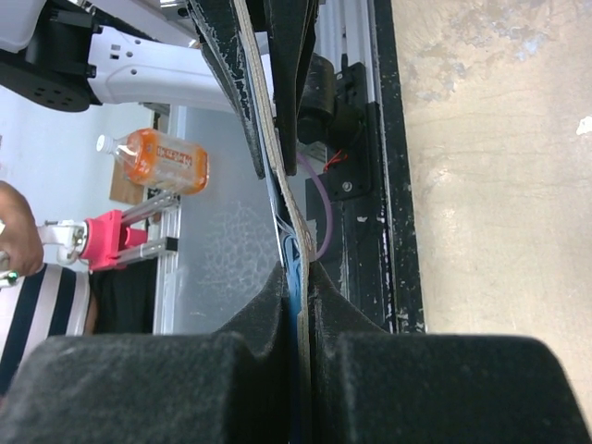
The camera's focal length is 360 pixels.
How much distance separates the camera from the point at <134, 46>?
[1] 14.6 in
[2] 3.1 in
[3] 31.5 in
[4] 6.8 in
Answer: 1
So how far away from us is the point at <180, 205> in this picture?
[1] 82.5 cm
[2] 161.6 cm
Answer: 1
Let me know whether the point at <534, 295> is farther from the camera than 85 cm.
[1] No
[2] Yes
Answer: 1
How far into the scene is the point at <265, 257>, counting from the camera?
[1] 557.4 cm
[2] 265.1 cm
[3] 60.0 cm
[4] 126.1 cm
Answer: 3
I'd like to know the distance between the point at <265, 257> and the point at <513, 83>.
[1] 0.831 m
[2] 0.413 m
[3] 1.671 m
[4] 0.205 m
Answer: 2
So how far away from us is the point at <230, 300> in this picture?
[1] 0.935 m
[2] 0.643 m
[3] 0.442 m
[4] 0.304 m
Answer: 2
